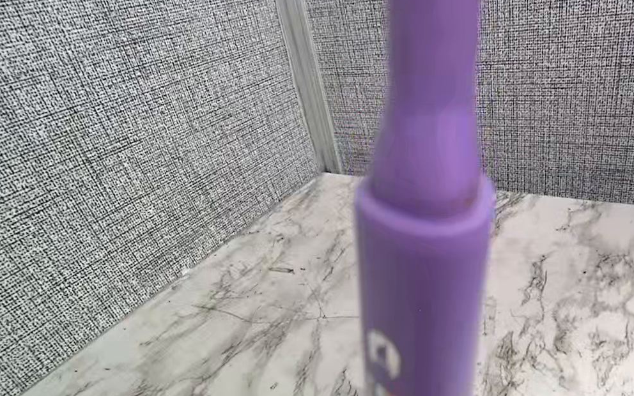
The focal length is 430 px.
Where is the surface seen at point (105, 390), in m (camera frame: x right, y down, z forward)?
(-0.221, 0.198, 0.507)

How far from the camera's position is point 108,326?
623 mm

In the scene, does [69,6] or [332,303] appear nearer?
[332,303]

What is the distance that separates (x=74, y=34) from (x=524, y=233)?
628 mm

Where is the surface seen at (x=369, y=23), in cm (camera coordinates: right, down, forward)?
(10.0, -28.6, 78.5)

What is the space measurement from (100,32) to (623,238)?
731 mm

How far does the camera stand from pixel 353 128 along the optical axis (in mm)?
899

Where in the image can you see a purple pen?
(421, 315)

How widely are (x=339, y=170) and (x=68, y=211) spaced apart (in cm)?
49.6

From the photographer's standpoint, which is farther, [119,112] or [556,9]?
[119,112]

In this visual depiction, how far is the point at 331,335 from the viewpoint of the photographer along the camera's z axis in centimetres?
48.1

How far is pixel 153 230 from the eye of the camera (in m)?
0.710

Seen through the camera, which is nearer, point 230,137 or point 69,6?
point 69,6

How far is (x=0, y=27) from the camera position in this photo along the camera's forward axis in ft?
1.902

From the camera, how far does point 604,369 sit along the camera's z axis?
1.130 ft

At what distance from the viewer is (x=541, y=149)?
66.9cm

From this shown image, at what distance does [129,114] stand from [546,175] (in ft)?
2.129

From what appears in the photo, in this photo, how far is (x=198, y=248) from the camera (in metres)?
0.737
